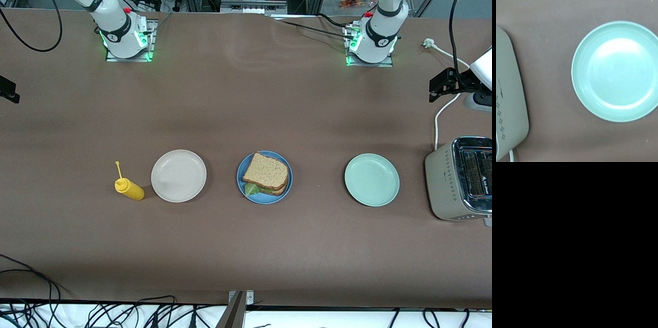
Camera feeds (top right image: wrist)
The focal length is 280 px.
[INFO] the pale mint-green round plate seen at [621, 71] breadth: 20 cm.
